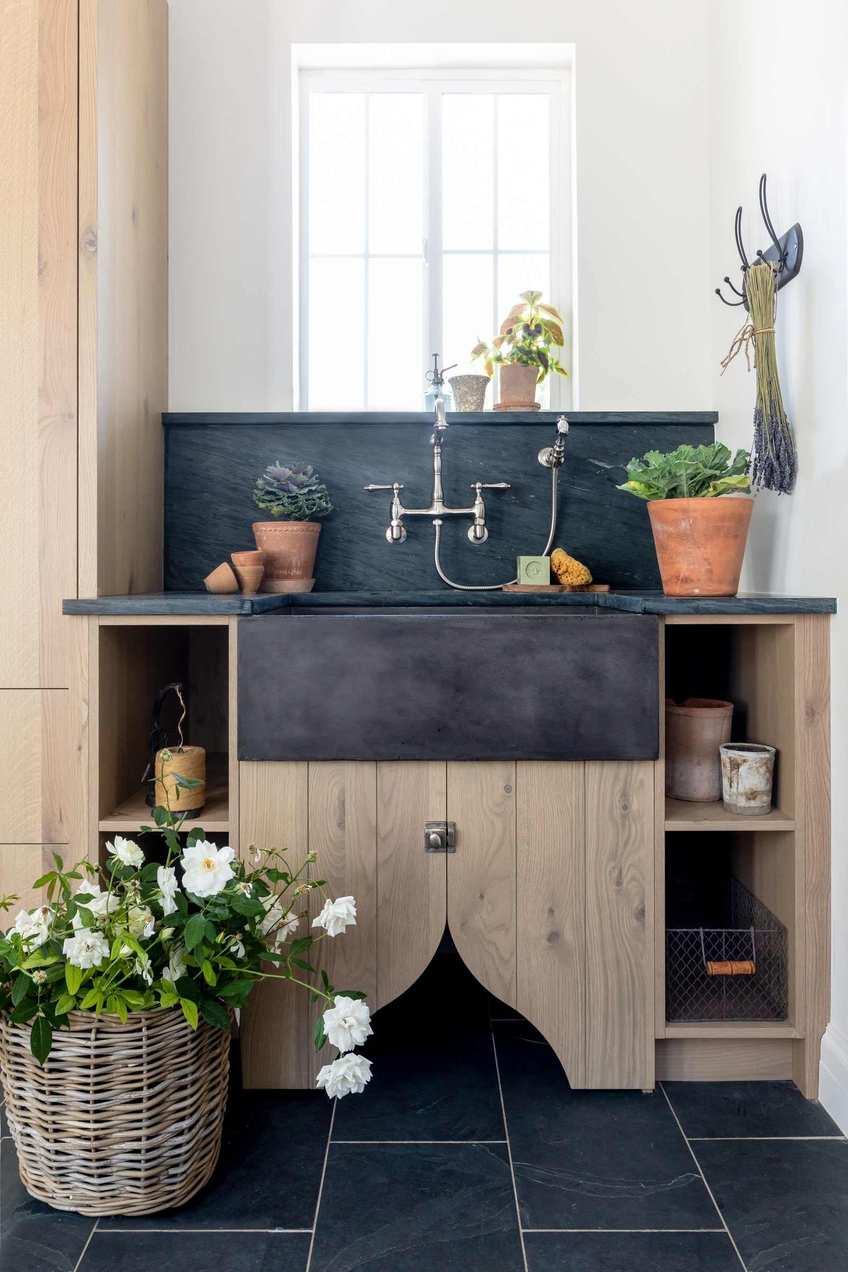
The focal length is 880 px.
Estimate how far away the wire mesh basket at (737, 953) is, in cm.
167.3
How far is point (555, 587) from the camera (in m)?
2.115
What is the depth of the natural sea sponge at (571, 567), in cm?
209.8
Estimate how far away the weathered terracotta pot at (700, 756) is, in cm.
168.9
